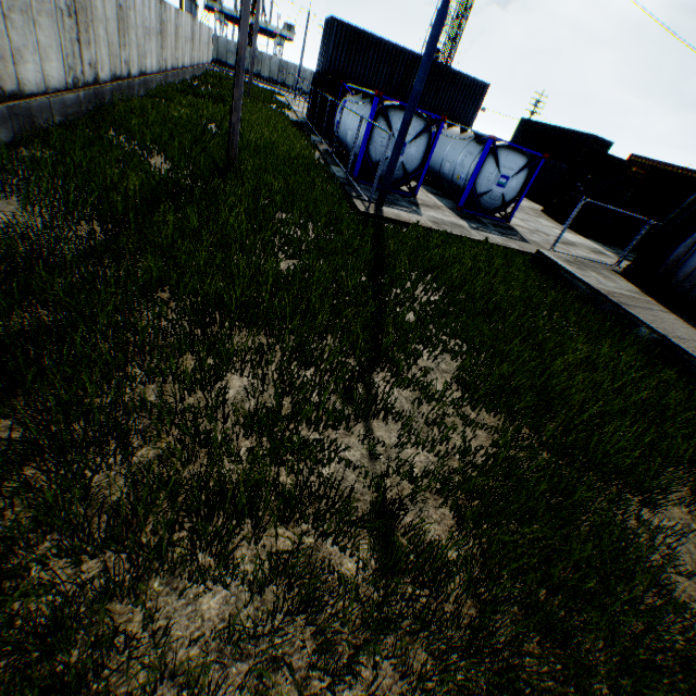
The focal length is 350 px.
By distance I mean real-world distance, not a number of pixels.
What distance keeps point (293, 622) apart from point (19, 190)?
7508 millimetres

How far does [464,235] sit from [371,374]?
8.86 m

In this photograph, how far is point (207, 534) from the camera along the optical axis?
2.51 m

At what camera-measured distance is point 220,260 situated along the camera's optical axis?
5.87 meters

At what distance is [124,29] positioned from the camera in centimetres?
1265

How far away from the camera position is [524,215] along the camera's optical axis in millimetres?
20391

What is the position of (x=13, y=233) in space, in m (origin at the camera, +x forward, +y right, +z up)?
(4.73, -4.55, 1.56)

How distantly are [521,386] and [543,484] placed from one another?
6.33 feet

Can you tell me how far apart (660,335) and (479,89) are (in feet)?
84.7

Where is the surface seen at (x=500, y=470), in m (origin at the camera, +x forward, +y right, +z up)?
(4.13, 1.81, -1.45)

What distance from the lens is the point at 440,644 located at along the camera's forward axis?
2.46 m

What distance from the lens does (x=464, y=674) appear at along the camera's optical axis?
2336 millimetres

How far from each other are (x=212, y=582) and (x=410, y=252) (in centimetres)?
764

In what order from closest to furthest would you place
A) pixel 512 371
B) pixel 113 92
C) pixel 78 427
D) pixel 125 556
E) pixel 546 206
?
1. pixel 125 556
2. pixel 78 427
3. pixel 512 371
4. pixel 113 92
5. pixel 546 206

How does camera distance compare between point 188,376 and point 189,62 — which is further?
point 189,62

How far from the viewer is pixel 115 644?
2.01 meters

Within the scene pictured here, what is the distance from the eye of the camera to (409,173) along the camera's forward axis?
1458 cm

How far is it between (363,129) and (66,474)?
14.7m

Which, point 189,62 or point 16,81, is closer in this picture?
point 16,81

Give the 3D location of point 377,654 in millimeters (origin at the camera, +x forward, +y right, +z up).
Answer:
(2211, 190, -1945)

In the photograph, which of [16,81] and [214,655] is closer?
[214,655]

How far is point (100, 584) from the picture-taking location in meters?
2.18

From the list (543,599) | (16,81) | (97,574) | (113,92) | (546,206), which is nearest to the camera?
(97,574)
